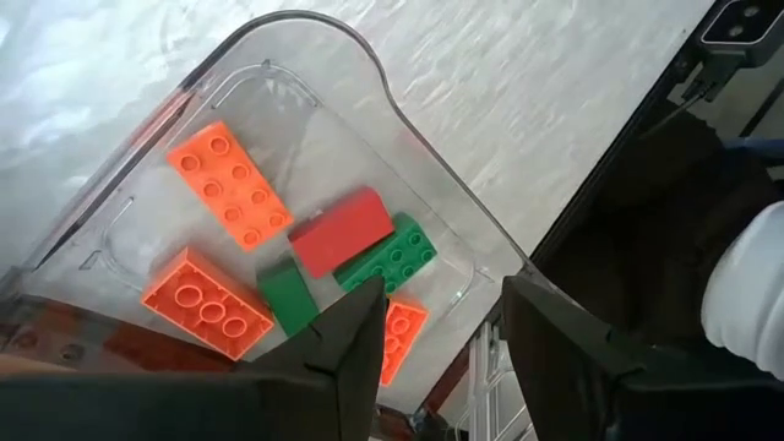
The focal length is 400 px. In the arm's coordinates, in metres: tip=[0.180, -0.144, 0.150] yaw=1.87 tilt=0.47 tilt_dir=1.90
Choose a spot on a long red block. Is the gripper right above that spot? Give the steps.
Long red block: at (355, 224)
Going straight down, the gripper lands at: (297, 182)
Error right in the picture: about 0.029 m
Error up in the picture: about -0.025 m
Picture right, in the arm's axes = (cos(yaw), sin(yaw)) = (cos(1.87), sin(1.87)) = (-0.295, 0.956)
Picture up, in the arm's axes = (-sin(yaw), cos(yaw)) = (-0.956, -0.295)
Move = error right * picture right + error up * picture up = 0.029 * (-0.295, 0.956) + (-0.025) * (-0.956, -0.295) = (0.015, 0.035) m
Goal = tip + move = (0.180, -0.144) + (0.015, 0.035) = (0.195, -0.109) m
Length of the move = sqrt(0.015^2 + 0.035^2) = 0.038 m
Lined up (within 0.02 m)? 0.038 >= 0.02, so no
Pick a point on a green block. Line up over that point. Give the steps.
Green block: at (282, 286)
Going straight down, the gripper lands at: (297, 182)
Error right in the picture: about -0.018 m
Error up in the picture: about -0.058 m
Picture right, in the arm's axes = (cos(yaw), sin(yaw)) = (cos(1.87), sin(1.87)) = (-0.295, 0.956)
Picture up, in the arm's axes = (-sin(yaw), cos(yaw)) = (-0.956, -0.295)
Move = error right * picture right + error up * picture up = -0.018 * (-0.295, 0.956) + (-0.058) * (-0.956, -0.295) = (0.061, 0.000) m
Goal = tip + move = (0.180, -0.144) + (0.061, 0.000) = (0.241, -0.144) m
Length of the move = sqrt(0.061^2 + 0.000^2) = 0.061 m
Lined up to begin with (within 0.02 m)? 0.061 >= 0.02, so no
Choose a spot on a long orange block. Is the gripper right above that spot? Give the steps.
Long orange block: at (213, 164)
Going straight down, the gripper lands at: (297, 182)
Error right in the picture: about -0.046 m
Error up in the picture: about 0.018 m
Picture right, in the arm's axes = (cos(yaw), sin(yaw)) = (cos(1.87), sin(1.87)) = (-0.295, 0.956)
Picture up, in the arm's axes = (-sin(yaw), cos(yaw)) = (-0.956, -0.295)
Move = error right * picture right + error up * picture up = -0.046 * (-0.295, 0.956) + 0.018 * (-0.956, -0.295) = (-0.004, -0.049) m
Goal = tip + move = (0.180, -0.144) + (-0.004, -0.049) = (0.176, -0.193) m
Length of the move = sqrt((-0.004)^2 + (-0.049)^2) = 0.049 m
Lined up (within 0.02 m)? 0.049 >= 0.02, so no
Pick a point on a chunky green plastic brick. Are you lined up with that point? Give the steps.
Chunky green plastic brick: at (396, 257)
Going straight down, the gripper lands at: (297, 182)
Error right in the picture: about 0.055 m
Error up in the picture: about -0.050 m
Picture right, in the arm's axes = (cos(yaw), sin(yaw)) = (cos(1.87), sin(1.87)) = (-0.295, 0.956)
Picture up, in the arm's axes = (-sin(yaw), cos(yaw)) = (-0.956, -0.295)
Move = error right * picture right + error up * picture up = 0.055 * (-0.295, 0.956) + (-0.050) * (-0.956, -0.295) = (0.032, 0.067) m
Goal = tip + move = (0.180, -0.144) + (0.032, 0.067) = (0.212, -0.077) m
Length of the move = sqrt(0.032^2 + 0.067^2) = 0.074 m
Lined up (within 0.02 m)? 0.074 >= 0.02, so no
